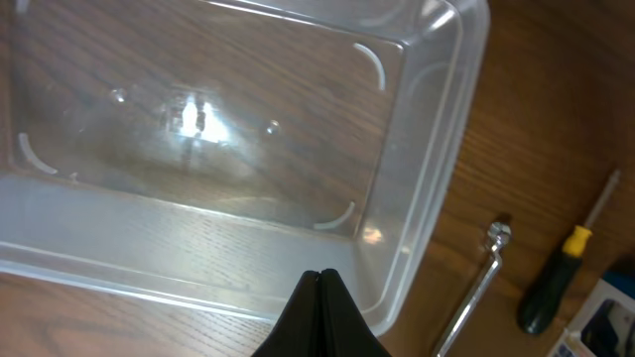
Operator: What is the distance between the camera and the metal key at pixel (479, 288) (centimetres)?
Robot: 27.5cm
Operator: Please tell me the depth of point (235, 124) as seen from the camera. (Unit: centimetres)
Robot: 25.2cm
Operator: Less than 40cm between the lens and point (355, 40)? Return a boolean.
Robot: True
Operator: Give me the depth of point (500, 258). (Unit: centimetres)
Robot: 26.3cm
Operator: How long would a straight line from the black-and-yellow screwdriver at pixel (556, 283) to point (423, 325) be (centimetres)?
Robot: 11.3cm
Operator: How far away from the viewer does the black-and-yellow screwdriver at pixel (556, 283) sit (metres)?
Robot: 0.259m
